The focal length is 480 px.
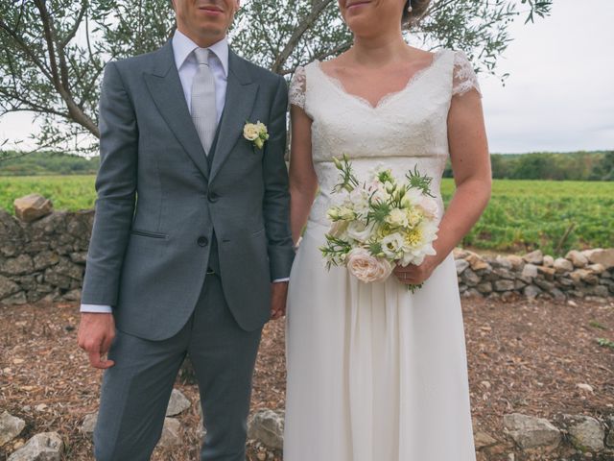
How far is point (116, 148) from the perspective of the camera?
6.01ft

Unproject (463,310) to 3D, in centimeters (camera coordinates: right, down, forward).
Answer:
(196, 100, 604)

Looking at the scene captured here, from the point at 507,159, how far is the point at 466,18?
43.8 metres

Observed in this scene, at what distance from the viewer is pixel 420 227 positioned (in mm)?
1730

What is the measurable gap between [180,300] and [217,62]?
3.21ft

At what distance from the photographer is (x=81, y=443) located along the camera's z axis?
306 centimetres

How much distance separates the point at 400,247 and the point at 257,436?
204 centimetres

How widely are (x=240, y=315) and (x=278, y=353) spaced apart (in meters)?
2.56

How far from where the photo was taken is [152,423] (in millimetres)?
2049

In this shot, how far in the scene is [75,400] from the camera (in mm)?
3539

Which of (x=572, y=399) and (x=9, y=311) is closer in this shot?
(x=572, y=399)

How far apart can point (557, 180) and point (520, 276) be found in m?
37.5

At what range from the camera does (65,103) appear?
12.6 ft

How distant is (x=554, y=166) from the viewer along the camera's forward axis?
4012 centimetres

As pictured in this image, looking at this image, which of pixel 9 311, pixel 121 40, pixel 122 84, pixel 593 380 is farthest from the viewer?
pixel 9 311

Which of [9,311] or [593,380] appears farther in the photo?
[9,311]

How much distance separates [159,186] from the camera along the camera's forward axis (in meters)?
1.90

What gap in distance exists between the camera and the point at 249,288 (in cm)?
201

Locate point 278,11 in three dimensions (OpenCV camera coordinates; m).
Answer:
(-0.22, -1.72, 3.79)

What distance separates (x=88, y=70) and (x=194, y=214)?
280 centimetres

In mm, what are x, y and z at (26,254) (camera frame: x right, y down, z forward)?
(-3214, 269, 5543)

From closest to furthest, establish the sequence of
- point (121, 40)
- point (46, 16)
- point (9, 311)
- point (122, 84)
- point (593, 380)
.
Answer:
point (122, 84)
point (46, 16)
point (121, 40)
point (593, 380)
point (9, 311)

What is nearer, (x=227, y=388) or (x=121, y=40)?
(x=227, y=388)
